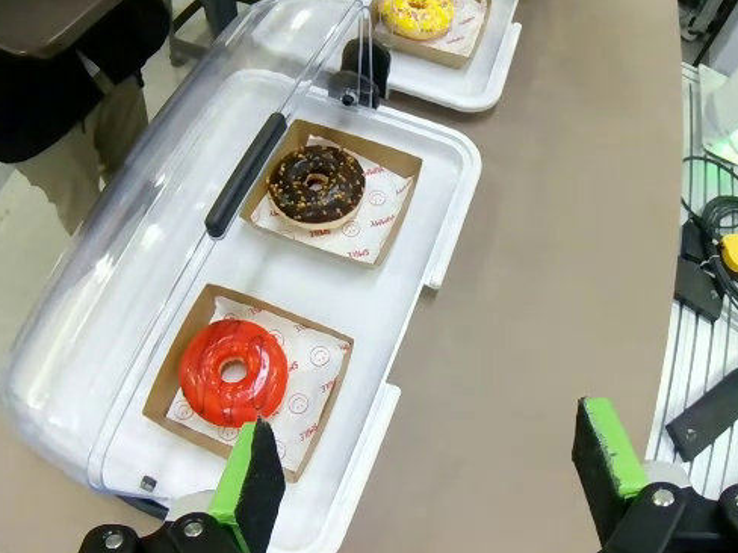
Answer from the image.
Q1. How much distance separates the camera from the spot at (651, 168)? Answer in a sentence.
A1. The depth of the spot at (651, 168) is 26.6 in.

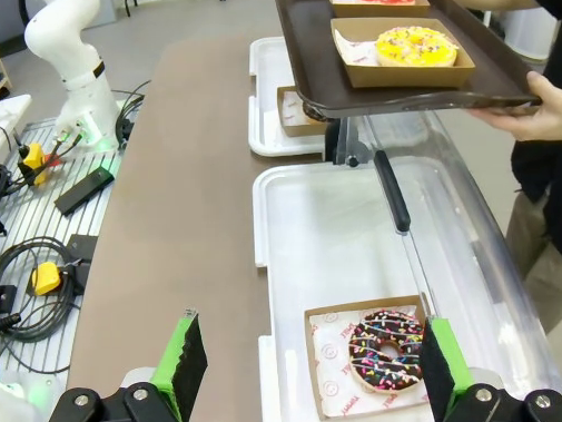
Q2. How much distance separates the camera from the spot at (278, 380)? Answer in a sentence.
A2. The depth of the spot at (278, 380) is 16.5 in.

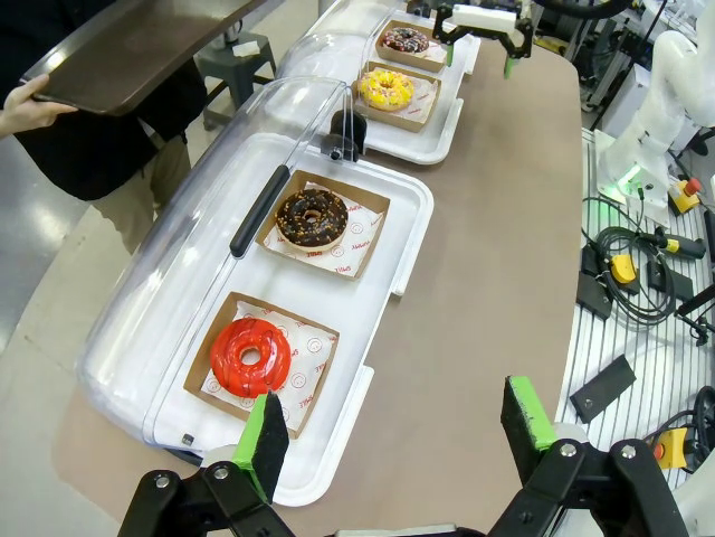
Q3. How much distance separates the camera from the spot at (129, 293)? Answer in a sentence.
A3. The depth of the spot at (129, 293) is 18.1 in.

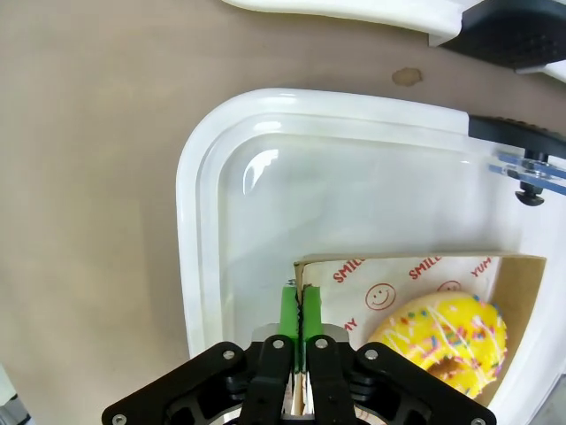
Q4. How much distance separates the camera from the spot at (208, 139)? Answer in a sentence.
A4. The depth of the spot at (208, 139) is 5.0 in.

